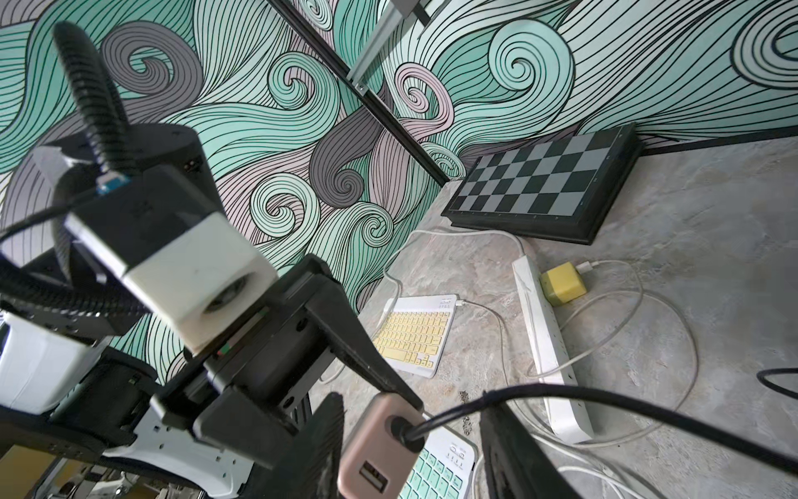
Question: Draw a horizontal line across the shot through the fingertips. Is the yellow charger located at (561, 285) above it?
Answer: yes

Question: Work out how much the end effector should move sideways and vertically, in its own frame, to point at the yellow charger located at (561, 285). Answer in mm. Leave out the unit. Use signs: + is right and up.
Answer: [199, -117]

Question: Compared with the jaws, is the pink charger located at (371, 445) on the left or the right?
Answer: left

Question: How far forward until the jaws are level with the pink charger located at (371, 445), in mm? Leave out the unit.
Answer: 11

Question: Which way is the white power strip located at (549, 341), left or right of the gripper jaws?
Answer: right

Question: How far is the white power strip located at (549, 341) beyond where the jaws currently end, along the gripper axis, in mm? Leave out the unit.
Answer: 175

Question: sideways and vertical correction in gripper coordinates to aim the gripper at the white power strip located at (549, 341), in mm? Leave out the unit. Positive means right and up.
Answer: [158, -141]

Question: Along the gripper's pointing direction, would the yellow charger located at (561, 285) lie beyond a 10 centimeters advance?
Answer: yes

